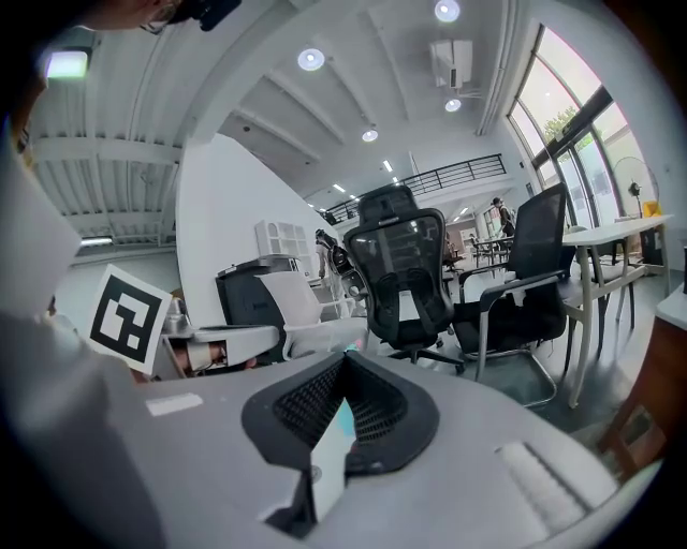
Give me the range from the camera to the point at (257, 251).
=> About 93.9 inches
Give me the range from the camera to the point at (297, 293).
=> About 43.0 inches
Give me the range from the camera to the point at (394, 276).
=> About 33.0 inches
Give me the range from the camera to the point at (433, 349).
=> About 45.7 inches
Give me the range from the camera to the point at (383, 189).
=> About 27.2 inches
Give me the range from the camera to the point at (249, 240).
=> About 89.6 inches
